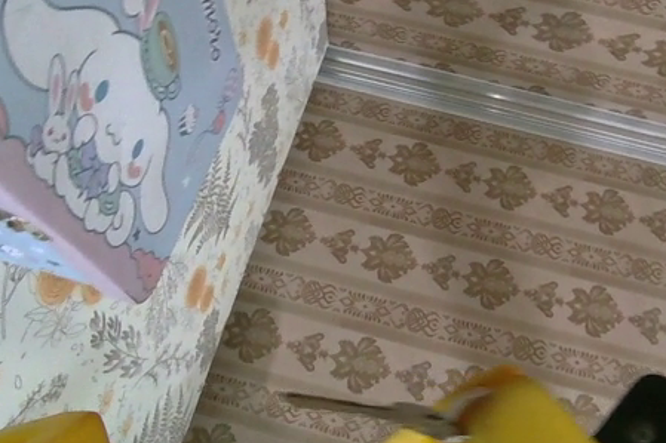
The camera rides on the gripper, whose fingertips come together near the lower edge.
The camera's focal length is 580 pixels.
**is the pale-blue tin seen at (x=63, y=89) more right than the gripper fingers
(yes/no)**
no

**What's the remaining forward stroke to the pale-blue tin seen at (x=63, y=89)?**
around 94 mm

